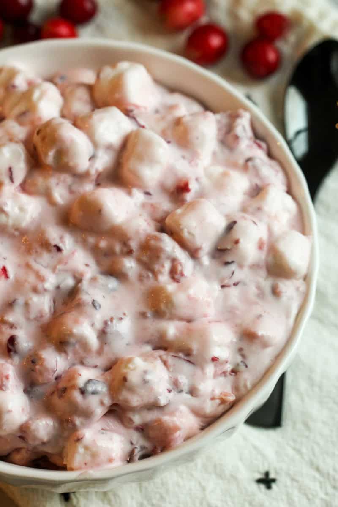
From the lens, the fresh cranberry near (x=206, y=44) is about 13.9 inches away.
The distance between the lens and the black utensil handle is 12.2 inches.
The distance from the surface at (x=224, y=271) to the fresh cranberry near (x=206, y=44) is 4.6 inches.
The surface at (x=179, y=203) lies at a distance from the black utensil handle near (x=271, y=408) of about 3.0 inches.
